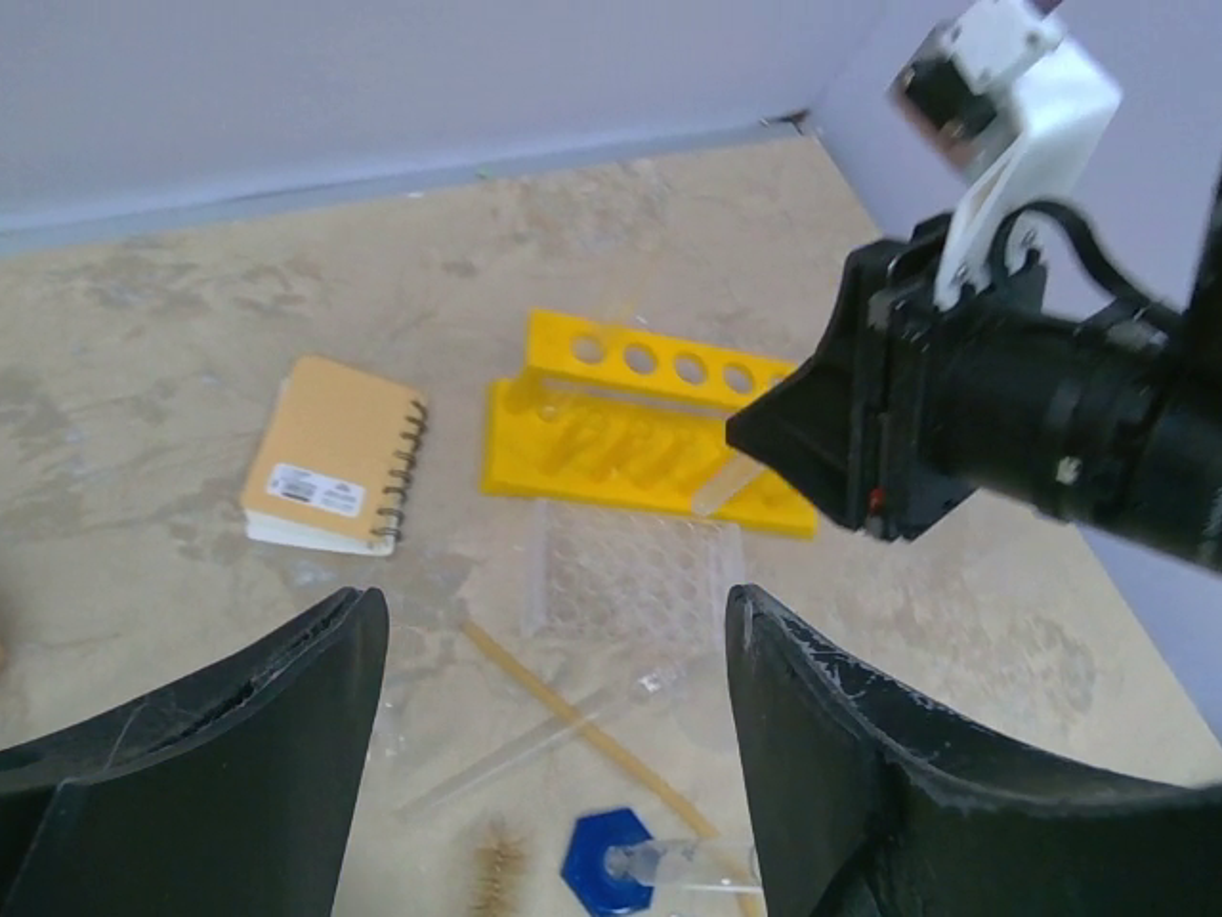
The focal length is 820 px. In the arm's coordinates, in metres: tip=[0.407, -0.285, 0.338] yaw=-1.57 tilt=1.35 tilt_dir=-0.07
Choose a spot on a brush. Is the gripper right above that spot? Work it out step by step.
Brush: pixel (497, 870)
Spot straight below the gripper: (369, 806)
Offset right in the image ≈ 0.068 m
Offset up in the image ≈ -0.028 m
Image right, in the arm's axes = (cos(yaw), sin(yaw)) = (cos(-1.57), sin(-1.57)) = (0.001, -1.000)
Image up, in the arm's axes = (-sin(yaw), cos(yaw)) = (1.000, 0.001)
Move = offset right · image right + offset up · image up = 0.068 · (0.001, -1.000) + (-0.028) · (1.000, 0.001) = (-0.028, -0.068) m
Target = tip + move = (0.407, -0.285) + (-0.028, -0.068) = (0.379, -0.353) m
Distance to move = √((-0.028)² + (-0.068)²) = 0.074 m
Lined up (within 0.02 m)? 0.074 ≥ 0.02, so no
